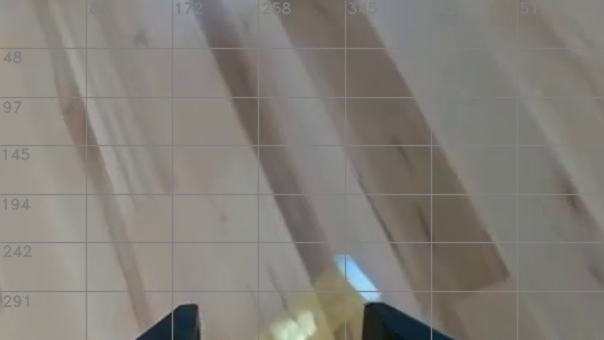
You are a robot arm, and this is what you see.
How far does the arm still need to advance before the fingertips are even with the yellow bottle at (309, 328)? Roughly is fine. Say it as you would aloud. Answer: One hundred twenty-seven millimetres
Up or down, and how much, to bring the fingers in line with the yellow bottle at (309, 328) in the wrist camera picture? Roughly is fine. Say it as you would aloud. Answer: Seventy-seven millimetres down
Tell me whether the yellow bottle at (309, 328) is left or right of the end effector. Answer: Right
